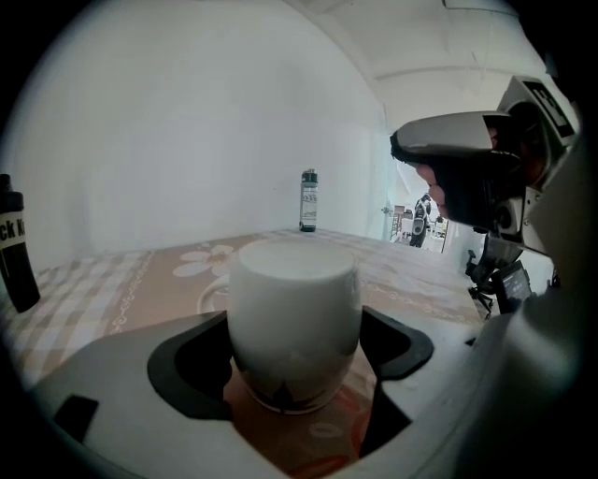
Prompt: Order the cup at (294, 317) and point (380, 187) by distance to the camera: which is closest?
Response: The cup at (294, 317).

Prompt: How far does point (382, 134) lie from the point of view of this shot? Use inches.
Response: 53.4 inches.

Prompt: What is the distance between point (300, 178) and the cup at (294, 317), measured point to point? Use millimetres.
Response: 659 millimetres.

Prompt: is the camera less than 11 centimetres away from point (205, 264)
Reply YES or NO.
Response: NO.

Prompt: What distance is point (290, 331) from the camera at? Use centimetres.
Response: 5.2 centimetres.

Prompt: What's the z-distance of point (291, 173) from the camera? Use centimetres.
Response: 58.7 centimetres.

